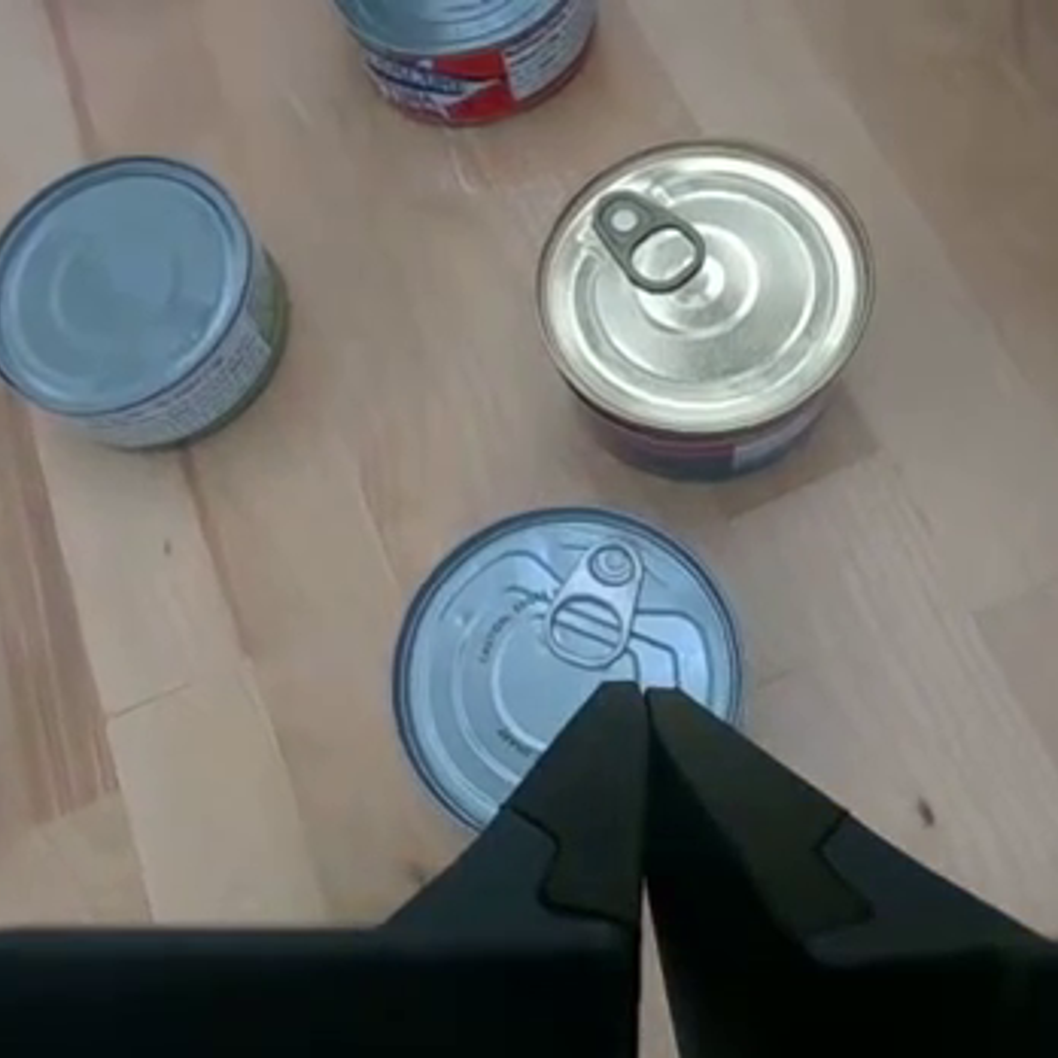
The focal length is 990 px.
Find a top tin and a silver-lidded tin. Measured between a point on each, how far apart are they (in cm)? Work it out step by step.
Top tin: pixel (706, 262), depth ≈ 25.6 cm
Silver-lidded tin: pixel (570, 603), depth ≈ 24.6 cm
Gap across the image ≈ 9.5 cm
Depth gap = 25.6 - 24.6 = 1.0 cm
Straight-line distance = √(gap across the image² + depth gap²) = √(9.5² + 1.0²) = 9.6 cm
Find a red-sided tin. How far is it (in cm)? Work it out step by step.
Position in the image: (469, 59)
Edge pixels: (366, 62), (582, 62)
Apparent size = 582 - 366 = 216 px
True size ≈ 7.0 cm
Depth = focal length × true size / apparent size = 990 × 7.0 / 216 = 32.1 cm
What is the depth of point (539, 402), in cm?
29.6
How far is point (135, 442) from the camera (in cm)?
29.5
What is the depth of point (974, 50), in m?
0.311
